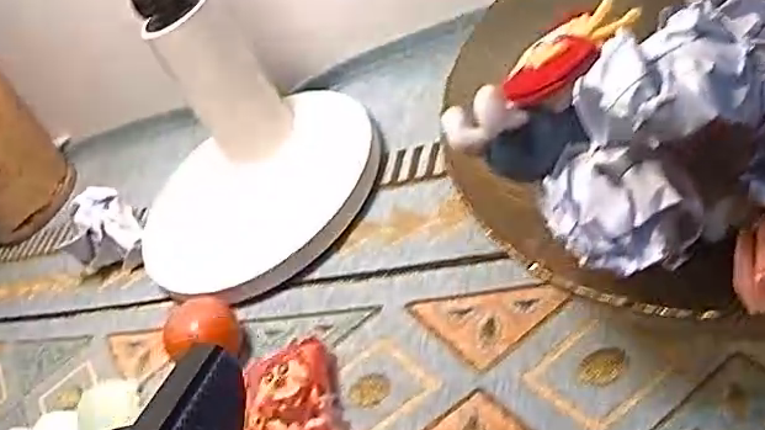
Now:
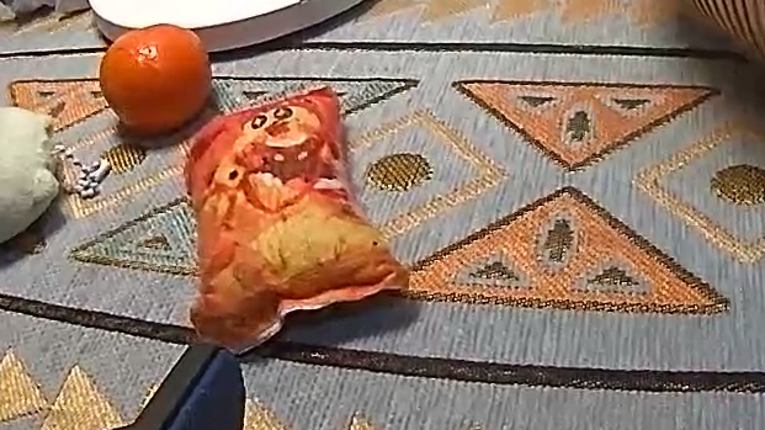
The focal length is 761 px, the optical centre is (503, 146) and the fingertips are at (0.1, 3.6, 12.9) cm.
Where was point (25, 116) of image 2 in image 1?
[122, 385]
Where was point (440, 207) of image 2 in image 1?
[396, 414]
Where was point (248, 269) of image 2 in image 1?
out of view
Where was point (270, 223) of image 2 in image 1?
out of view
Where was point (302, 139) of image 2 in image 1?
[296, 389]
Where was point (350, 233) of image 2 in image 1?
out of view
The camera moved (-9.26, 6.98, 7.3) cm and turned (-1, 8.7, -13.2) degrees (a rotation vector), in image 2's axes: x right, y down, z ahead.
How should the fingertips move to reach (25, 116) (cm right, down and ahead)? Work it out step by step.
Same point in image 1: (122, 385)
Lens distortion: too large to triangulate
Estimated depth ≈ 21.6 cm
Right of the camera ≈ -15.8 cm
Down from the camera ≈ -1.0 cm
From the fingertips = (right, down, depth) − fingertips = (-15.8, -1.0, 21.6) − (0.1, 3.6, 12.9) = (-15.9, -4.6, 8.7) cm
Would the fingertips close on that exact spot? no
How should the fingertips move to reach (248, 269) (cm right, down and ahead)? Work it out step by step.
Same point in image 1: out of view, so can't triangulate
Estimated depth ≈ 17.2 cm
Right of the camera ≈ -6.1 cm
Down from the camera ≈ 2.9 cm
From the fingertips = (right, down, depth) − fingertips = (-6.1, 2.9, 17.2) − (0.1, 3.6, 12.9) = (-6.2, -0.7, 4.3) cm
Would the fingertips close on that exact spot? no
